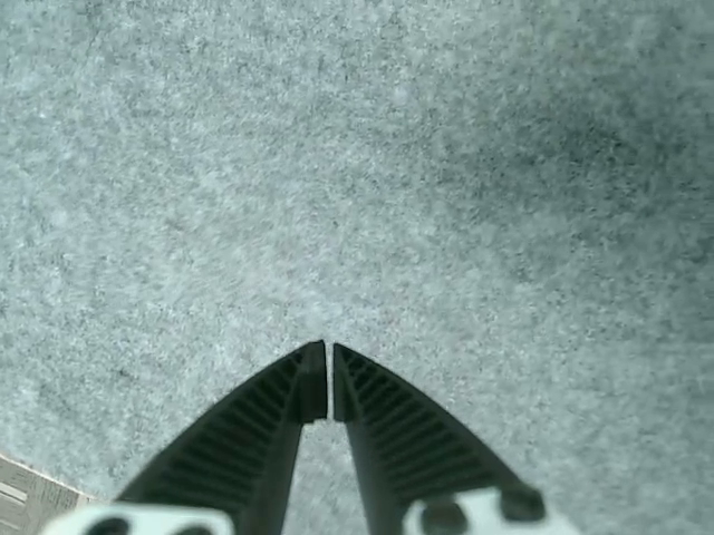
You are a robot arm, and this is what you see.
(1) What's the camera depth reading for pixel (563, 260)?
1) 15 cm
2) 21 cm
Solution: 2
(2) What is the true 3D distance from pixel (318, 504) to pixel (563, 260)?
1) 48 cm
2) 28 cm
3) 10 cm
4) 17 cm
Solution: 4
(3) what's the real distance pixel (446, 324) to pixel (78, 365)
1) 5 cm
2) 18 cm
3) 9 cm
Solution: 2
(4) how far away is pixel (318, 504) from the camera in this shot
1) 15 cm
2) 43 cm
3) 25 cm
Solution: 3
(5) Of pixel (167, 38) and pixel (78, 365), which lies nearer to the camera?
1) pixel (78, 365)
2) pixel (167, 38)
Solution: 2
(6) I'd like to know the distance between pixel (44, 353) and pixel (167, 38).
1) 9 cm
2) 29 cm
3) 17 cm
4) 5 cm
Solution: 3
